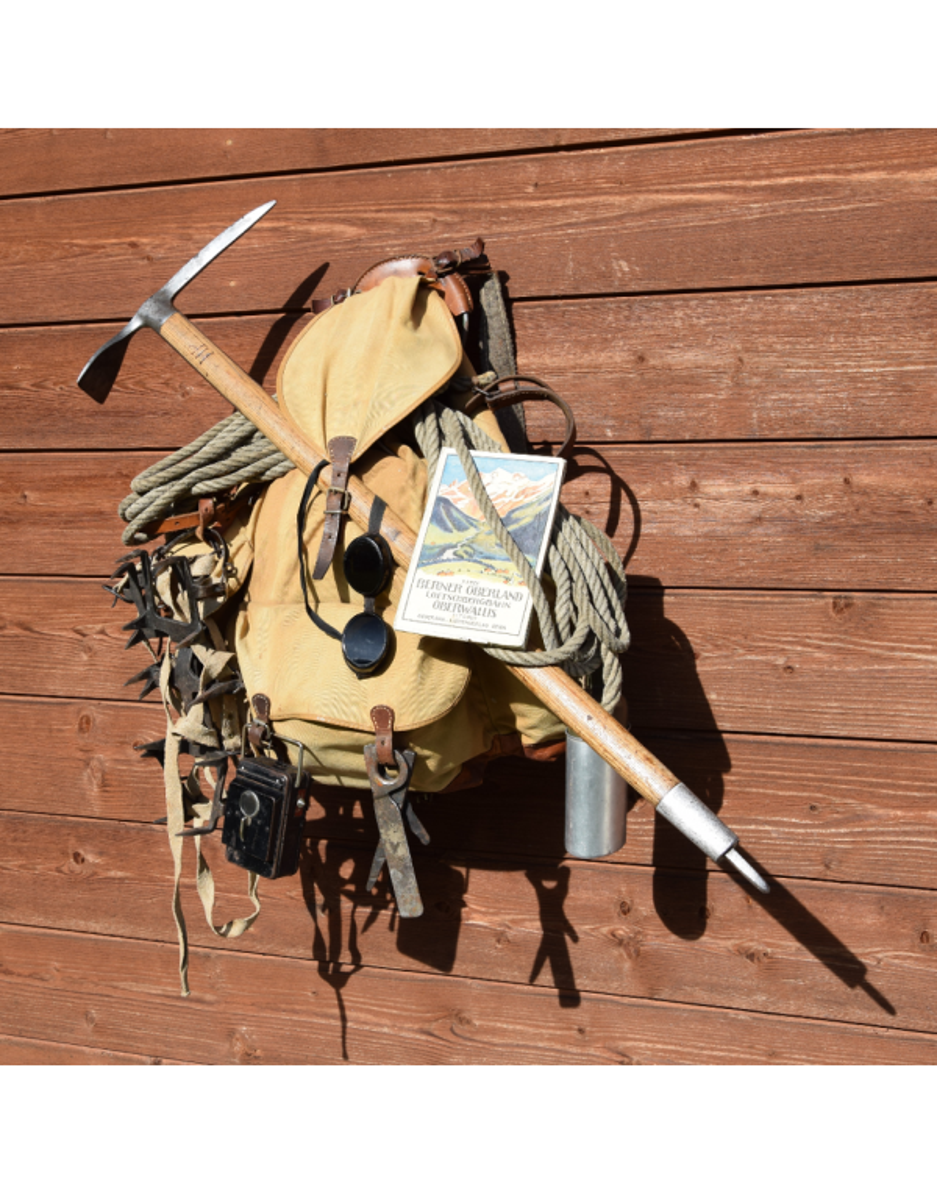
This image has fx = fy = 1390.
Q: For this image, determine the depth of the metal water bottle. No need to be exact.
A: Around 1.4 m
Q: Would the vintage box camera go between two walls 0.044 m apart? Answer yes or no.
A: No
Q: From the image, estimate how long the guidebook really is. No need to be exact.
A: Around 0.2 m
Q: Estimate how far the grey rope coil seen at (x=438, y=425) lies from the metal water bottle seen at (x=592, y=803) in the physical scene. No need to be exact.
A: Around 0.4 m
Q: Does the metal water bottle have a width larger than 0.04 m? Answer yes or no.
A: Yes
Q: Test: the guidebook width greater than 0.08 m? Answer yes or no.
A: Yes
Q: what depth is the guidebook at
No need to be exact.
A: Around 1.4 m
Q: What's the z-distance of the grey rope coil seen at (x=438, y=425) from the camera? No need to be exact.
A: Around 1.5 m
